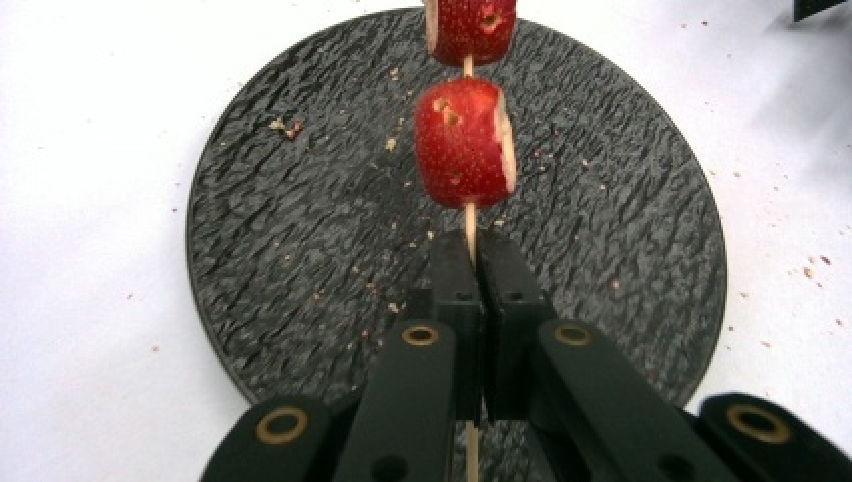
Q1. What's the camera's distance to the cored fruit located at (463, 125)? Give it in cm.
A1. 9.2

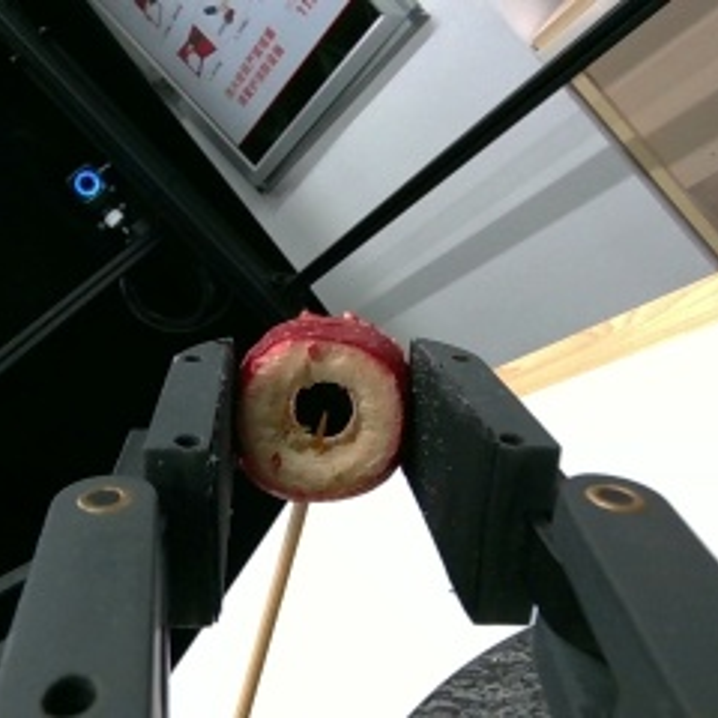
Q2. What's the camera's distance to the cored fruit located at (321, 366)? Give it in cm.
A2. 10.3

